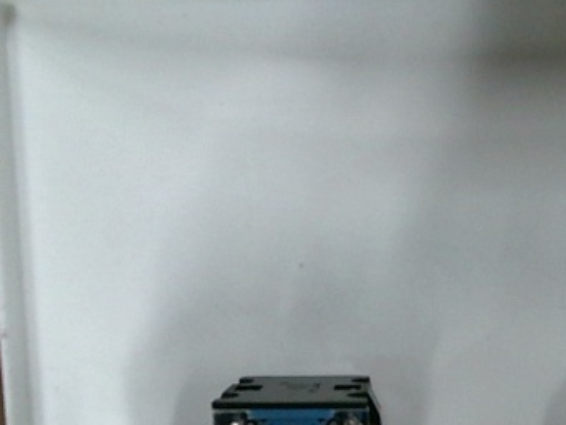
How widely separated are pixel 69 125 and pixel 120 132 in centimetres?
1.2

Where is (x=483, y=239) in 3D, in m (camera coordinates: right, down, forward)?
(0.049, 0.006, 0.152)

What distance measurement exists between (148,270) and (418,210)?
6.8cm

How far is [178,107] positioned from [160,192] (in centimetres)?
2.1

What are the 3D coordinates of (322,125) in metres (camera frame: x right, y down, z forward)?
(0.010, -0.021, 0.158)

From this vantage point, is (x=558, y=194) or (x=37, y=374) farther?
(x=37, y=374)

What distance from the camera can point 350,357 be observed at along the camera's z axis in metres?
0.16

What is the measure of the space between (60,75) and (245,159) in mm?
48

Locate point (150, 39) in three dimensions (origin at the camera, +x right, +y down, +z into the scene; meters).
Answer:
(-0.031, -0.041, 0.163)

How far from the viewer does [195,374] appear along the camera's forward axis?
0.537ft

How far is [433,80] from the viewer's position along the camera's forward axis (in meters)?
0.15

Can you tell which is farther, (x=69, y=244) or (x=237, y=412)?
(x=69, y=244)

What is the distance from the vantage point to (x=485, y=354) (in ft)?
0.50

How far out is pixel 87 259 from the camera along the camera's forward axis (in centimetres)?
16.7

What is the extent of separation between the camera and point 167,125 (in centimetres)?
16.3

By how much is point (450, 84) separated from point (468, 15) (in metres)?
0.02

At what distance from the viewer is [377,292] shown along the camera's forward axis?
0.16 metres

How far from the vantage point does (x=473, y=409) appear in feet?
0.50

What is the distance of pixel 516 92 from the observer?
0.493 ft
